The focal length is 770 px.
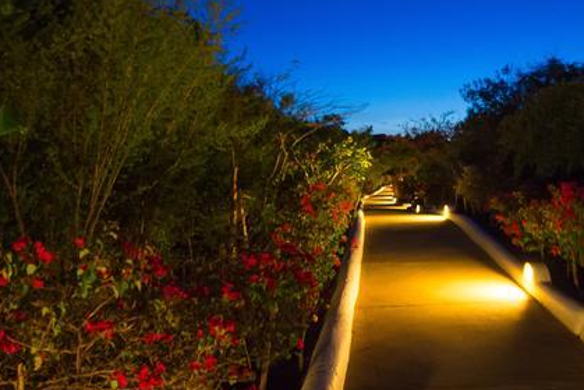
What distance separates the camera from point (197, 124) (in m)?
6.14

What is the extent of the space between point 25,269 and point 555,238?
27.0ft

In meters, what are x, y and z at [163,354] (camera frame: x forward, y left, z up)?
(3.74, 0.57, -0.73)

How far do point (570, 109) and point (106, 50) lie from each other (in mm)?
12174

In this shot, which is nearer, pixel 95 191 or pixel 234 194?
pixel 95 191

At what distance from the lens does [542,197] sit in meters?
15.3

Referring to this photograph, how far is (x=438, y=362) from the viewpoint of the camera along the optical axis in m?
6.73

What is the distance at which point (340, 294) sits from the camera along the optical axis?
29.5 feet

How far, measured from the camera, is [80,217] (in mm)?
5372

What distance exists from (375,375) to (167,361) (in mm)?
3182

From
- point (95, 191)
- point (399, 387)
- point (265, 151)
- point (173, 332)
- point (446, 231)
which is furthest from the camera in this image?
point (446, 231)

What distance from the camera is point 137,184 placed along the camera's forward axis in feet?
20.3

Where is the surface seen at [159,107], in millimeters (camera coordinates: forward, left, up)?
(5414, 853, 585)

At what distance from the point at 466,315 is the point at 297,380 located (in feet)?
9.19

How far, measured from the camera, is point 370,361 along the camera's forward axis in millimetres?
7007

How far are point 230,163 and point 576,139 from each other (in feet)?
30.7

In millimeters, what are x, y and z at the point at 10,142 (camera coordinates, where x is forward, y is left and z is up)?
(5184, 1693, 327)

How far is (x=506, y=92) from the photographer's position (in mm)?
25910

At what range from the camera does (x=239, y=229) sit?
7138mm

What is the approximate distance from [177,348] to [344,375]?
10.1 feet

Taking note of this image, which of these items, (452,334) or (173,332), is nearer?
(173,332)

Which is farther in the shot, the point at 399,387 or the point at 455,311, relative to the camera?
the point at 455,311

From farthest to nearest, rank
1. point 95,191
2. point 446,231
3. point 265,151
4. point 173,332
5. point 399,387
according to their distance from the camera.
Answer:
point 446,231, point 265,151, point 399,387, point 95,191, point 173,332
